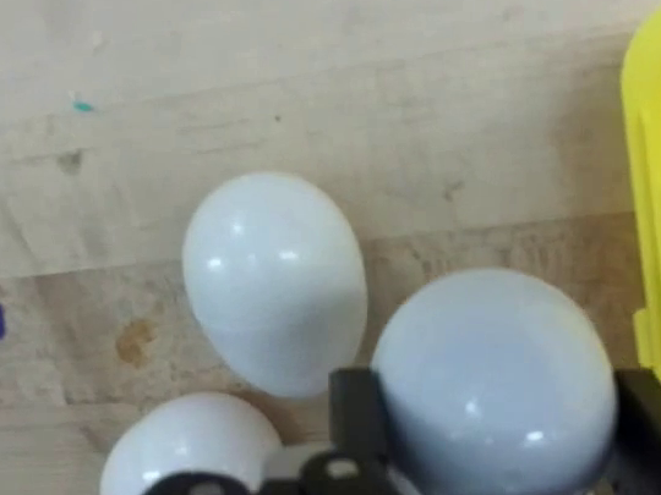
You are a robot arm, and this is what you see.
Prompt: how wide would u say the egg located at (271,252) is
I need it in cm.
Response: 4.4 centimeters

